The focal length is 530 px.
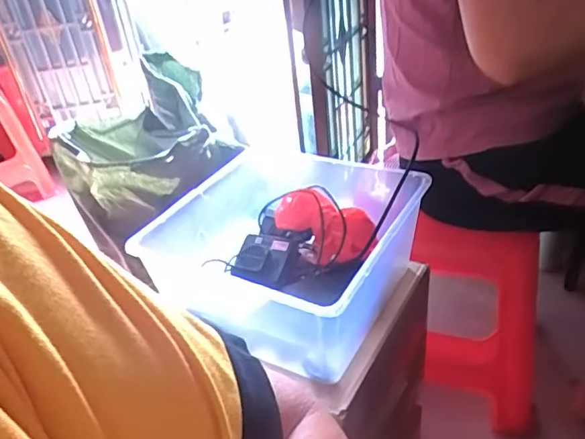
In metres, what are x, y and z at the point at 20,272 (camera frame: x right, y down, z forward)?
(-0.092, 0.018, 0.179)

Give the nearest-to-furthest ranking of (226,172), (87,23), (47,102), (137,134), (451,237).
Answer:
(226,172)
(451,237)
(137,134)
(87,23)
(47,102)

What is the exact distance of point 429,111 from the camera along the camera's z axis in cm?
75.1

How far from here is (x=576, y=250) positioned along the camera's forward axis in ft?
4.439

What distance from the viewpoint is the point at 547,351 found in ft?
4.037

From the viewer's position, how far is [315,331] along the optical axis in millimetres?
564

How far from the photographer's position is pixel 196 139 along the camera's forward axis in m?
1.110

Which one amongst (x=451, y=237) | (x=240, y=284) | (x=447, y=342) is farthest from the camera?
(x=447, y=342)

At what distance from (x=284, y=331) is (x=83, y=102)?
5.816 feet

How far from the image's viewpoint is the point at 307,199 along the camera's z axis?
2.542 ft

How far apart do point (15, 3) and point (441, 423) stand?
1854 millimetres

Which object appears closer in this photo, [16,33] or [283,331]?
[283,331]

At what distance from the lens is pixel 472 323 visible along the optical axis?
1.397 meters

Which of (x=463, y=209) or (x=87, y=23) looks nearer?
(x=463, y=209)

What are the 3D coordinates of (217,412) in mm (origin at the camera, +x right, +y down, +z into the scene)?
(-32, 84, 230)

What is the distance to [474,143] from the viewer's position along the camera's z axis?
0.774 metres

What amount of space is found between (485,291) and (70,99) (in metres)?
1.648

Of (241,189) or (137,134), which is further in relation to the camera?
(137,134)

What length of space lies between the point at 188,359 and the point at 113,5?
6.190 feet

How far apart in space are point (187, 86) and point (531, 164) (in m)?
0.782

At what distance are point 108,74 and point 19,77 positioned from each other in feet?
1.036

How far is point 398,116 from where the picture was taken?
0.799m

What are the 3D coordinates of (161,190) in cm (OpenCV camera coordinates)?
(-27.5, -6.0, 111.5)
